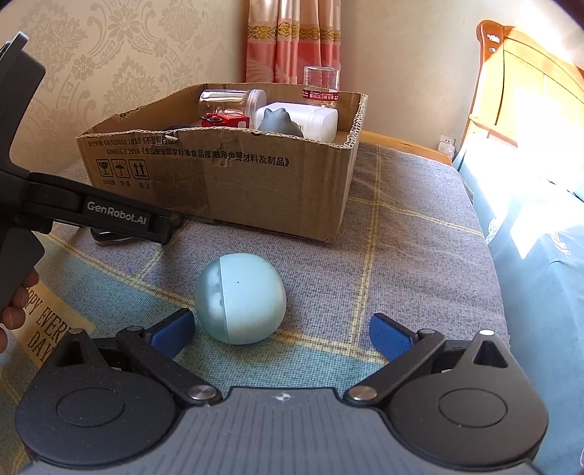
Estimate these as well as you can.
How distant is the woven bed cover seen at (x=420, y=238) from the spot at pixel (x=59, y=332) in cm?
=> Approximately 29.0 cm.
How distant is the smooth pale-blue egg-shaped ball seen at (x=241, y=298) from the spot at pixel (x=265, y=255) in cm?
=> Approximately 6.2 cm.
How distant is the spot at pixel (x=239, y=382) from the spot at pixel (x=307, y=372) in cm?
=> Approximately 3.6 cm.
How distant is the spot at pixel (x=63, y=305) from the spot at pixel (x=154, y=463) in cm?
=> Approximately 18.0 cm.
Find the depth of the smooth pale-blue egg-shaped ball seen at (x=241, y=298). I need it in cm.
=> Approximately 13.3 cm.
From where this photo was taken, how far away is the woven bed cover seen at (x=420, y=238) in cm?
=> Approximately 21.2 cm.
distance camera the spot at pixel (x=63, y=305)
I need it in cm.
=> Approximately 14.9 cm.
